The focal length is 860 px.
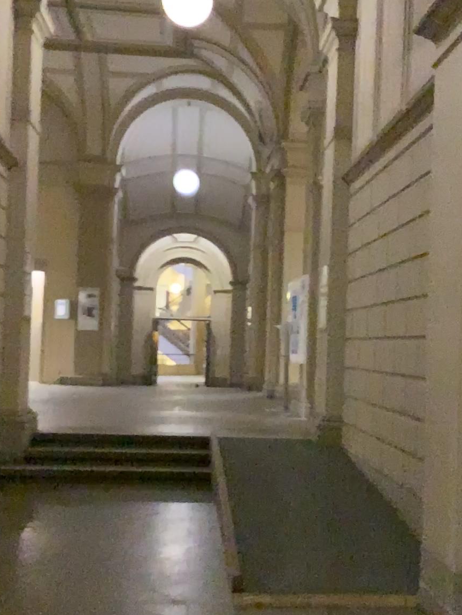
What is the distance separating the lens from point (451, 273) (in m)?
4.09

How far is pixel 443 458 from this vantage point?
404cm

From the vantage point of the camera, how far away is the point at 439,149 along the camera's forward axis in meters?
4.24

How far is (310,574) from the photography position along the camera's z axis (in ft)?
15.6

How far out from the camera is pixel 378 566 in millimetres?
4910
